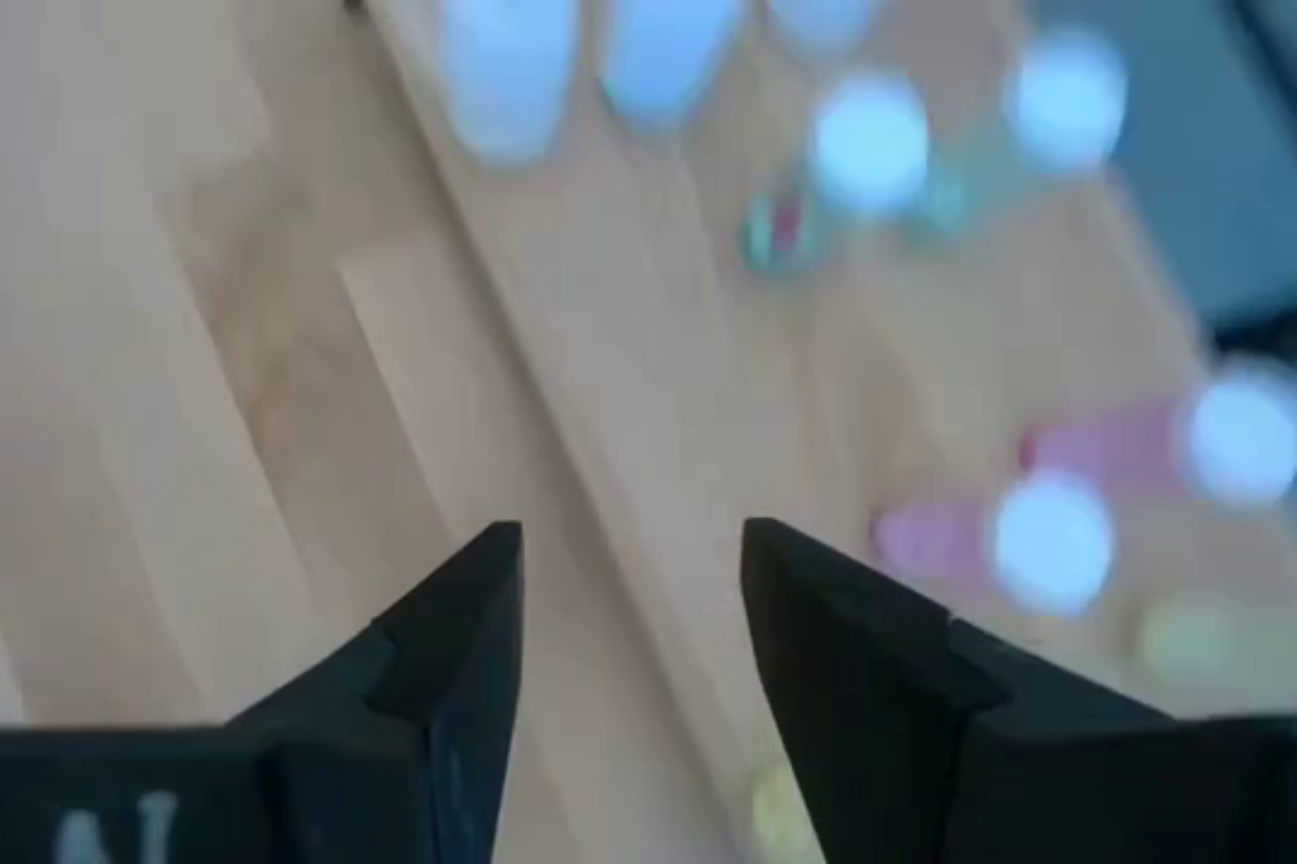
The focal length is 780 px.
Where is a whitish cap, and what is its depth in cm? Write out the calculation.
Pixel: (1050, 533)
Edge pixels: (996, 515), (1108, 571)
Apparent span = sqrt((1108 - 996)**2 + (571 - 515)**2) = 125 px
Actual span ~ 2.7 cm
Depth = focal length * actual span / apparent span = 780 * 2.7 / 125 = 16.8 cm
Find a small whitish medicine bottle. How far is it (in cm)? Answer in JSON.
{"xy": [691, 39], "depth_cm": 19.5}
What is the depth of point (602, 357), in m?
0.224
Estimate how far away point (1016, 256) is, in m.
0.238
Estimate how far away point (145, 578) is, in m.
0.249
